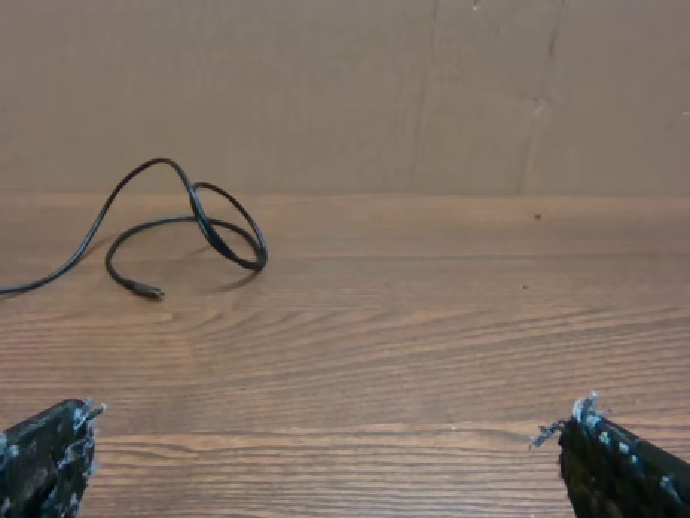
The spot at pixel (104, 399) — depth in centimetres?
Answer: 31.2
The spot at pixel (341, 386) — depth in centimetres?
Answer: 33.5
The spot at pixel (88, 299) — depth in centimetres?
Answer: 40.4
